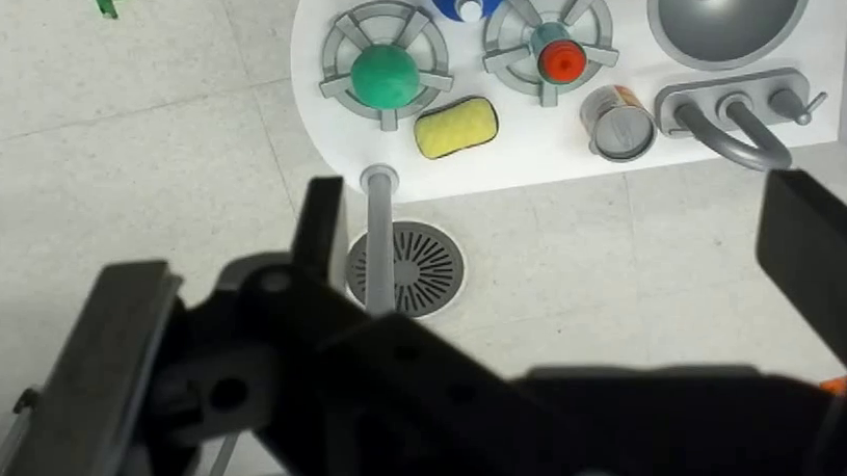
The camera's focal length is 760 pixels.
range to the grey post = 80.4 cm.
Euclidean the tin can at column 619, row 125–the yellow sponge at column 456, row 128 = 17.4 cm.
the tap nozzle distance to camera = 77.9 cm.
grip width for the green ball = 7.2 cm.
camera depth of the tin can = 81.4 cm.
